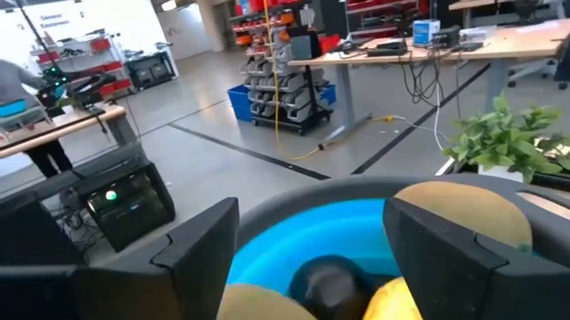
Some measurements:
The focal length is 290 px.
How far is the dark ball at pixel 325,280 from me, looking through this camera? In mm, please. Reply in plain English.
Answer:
From the lens, the dark ball at pixel 325,280 is about 174 millimetres away.
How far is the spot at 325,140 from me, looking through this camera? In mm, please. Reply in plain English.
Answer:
From the lens, the spot at 325,140 is about 2697 millimetres away.
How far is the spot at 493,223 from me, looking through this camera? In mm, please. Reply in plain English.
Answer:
From the lens, the spot at 493,223 is about 130 millimetres away.
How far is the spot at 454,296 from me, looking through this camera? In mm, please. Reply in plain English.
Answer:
From the lens, the spot at 454,296 is about 70 millimetres away.
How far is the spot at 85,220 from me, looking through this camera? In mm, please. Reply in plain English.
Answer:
From the lens, the spot at 85,220 is about 2273 millimetres away.
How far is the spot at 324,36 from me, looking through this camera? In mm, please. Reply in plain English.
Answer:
From the lens, the spot at 324,36 is about 2422 millimetres away.
